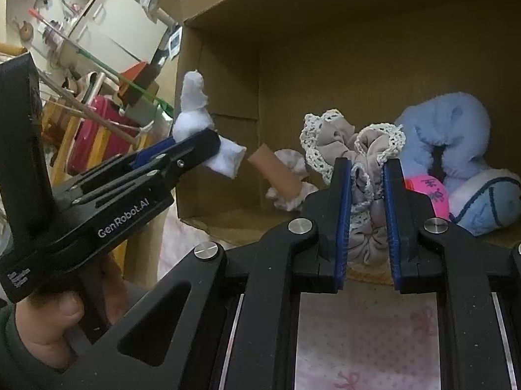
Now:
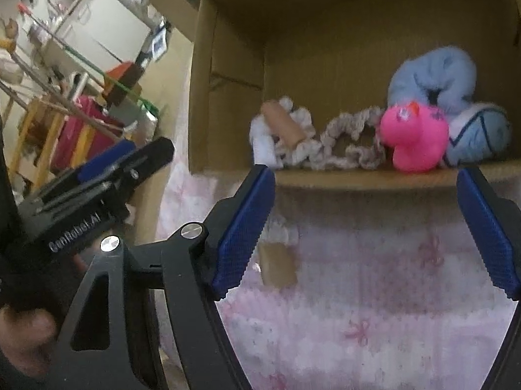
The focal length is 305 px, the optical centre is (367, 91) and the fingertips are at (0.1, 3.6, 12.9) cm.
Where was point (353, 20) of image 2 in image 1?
[353, 49]
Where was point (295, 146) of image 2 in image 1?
[289, 194]
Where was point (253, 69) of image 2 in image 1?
[246, 101]
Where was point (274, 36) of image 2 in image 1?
[269, 63]
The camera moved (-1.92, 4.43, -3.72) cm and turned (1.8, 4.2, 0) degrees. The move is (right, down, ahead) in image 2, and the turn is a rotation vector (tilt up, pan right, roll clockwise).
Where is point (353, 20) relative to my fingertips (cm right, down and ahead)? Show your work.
Match in image 1: (353, 49)
Lens distortion: small
Corrected for the turn = (353, 49) rotated by (-1.8, -4.2, 0) degrees = (331, 59)
Disparity in y = 59 - 20 = 39 px
Pixels from centre = 59 - 91 = -32 px
Depth = (focal length * move down - pixels from centre * move ahead) / disparity = (305 * 4.43 - (-32) * (-3.72)) / 39 = (1351.15 - 119.04) / 39 = 1232.11 / 39 = 31.6 cm
Right of the camera: about -1.5 cm
Down from the camera: about -7.5 cm
Offset = (right, down, depth) - fingertips = (-1.5, -7.5, 31.6) - (0.1, 3.6, 12.9) = (-1.6, -11.1, 18.7) cm
Is that point where the fingertips would close? no
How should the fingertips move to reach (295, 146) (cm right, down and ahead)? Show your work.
Match in image 1: (289, 194)
Lens distortion: too large to triangulate
Estimated depth: about 27.5 cm
Right of the camera: about -6.7 cm
Down from the camera: about 5.1 cm
Offset = (right, down, depth) - fingertips = (-6.7, 5.1, 27.5) - (0.1, 3.6, 12.9) = (-6.8, 1.5, 14.6) cm
Is that point where the fingertips would close? no
